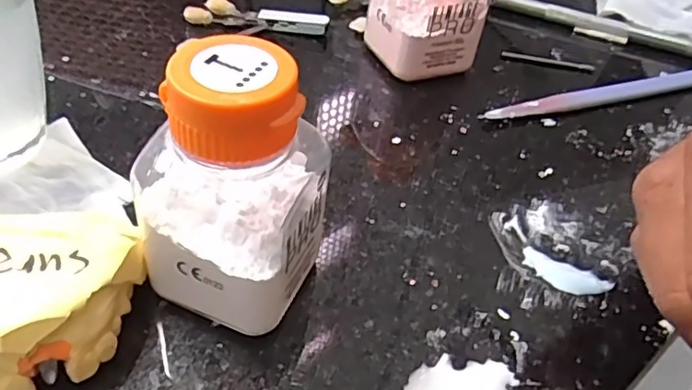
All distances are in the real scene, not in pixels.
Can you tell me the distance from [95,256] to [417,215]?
0.11 m

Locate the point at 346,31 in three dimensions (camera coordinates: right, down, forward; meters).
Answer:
(0.000, -0.078, 0.289)

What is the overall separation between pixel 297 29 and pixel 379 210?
0.395 feet

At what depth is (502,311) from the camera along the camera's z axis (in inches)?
7.12

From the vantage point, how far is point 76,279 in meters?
0.14

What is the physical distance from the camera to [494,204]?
215 mm

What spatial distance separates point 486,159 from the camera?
0.764 feet

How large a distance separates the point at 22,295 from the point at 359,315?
0.09 m

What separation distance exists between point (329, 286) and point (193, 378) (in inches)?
1.91

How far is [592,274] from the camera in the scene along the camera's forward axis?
19.5 cm

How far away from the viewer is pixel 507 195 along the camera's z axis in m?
0.22

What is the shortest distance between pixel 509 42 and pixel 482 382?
0.19 meters

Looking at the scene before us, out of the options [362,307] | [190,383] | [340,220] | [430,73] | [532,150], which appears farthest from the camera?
[430,73]

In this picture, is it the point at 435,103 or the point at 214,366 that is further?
the point at 435,103

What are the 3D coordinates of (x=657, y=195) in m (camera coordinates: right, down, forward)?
(0.074, 0.000, 0.147)

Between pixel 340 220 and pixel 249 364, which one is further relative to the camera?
pixel 340 220

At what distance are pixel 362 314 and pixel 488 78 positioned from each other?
5.84 inches

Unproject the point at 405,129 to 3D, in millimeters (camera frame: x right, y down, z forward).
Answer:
(24, -26, 241)

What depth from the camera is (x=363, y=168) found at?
22.1 cm

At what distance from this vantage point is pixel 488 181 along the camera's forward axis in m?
0.22

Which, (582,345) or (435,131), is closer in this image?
(582,345)

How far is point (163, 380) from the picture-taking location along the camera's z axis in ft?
0.50

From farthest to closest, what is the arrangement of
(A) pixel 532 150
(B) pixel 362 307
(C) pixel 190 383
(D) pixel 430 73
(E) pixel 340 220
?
1. (D) pixel 430 73
2. (A) pixel 532 150
3. (E) pixel 340 220
4. (B) pixel 362 307
5. (C) pixel 190 383
